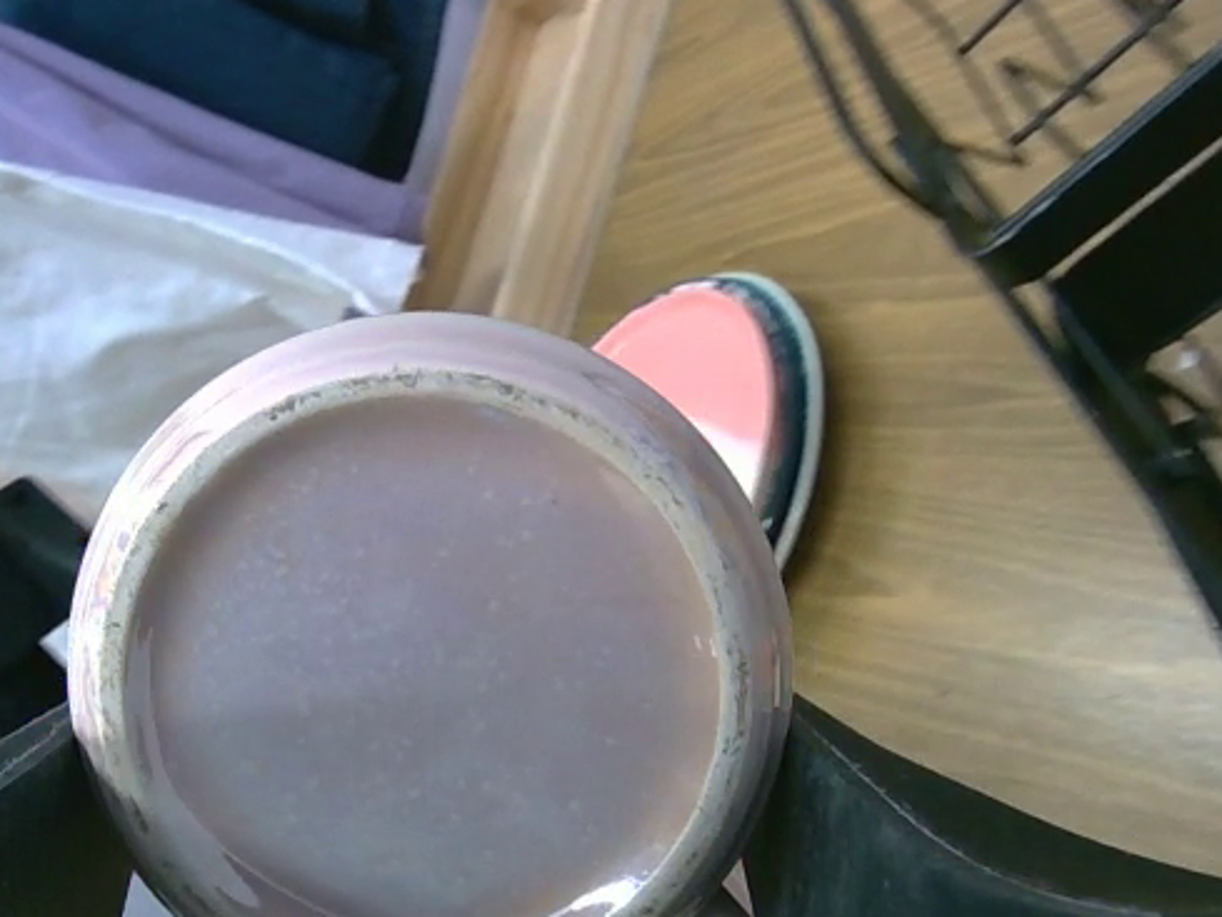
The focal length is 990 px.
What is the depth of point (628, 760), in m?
0.109
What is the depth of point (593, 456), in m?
0.104
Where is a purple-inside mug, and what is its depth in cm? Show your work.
Position in the image: (431, 645)
Edge pixels: (102, 791), (763, 539)
Apparent size = √((763 − 102)² + (791 − 539)²) = 707 px
Actual size ≈ 7.9 cm
Depth = focal length × actual size / apparent size = 990 × 7.9 / 707 = 11.1 cm
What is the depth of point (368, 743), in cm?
10.9
